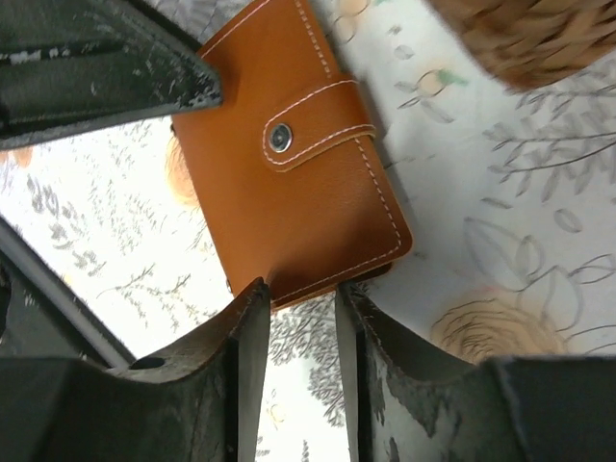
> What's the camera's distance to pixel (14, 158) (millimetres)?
295
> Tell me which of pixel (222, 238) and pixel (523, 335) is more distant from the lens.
pixel (222, 238)
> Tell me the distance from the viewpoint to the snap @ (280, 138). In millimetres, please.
143
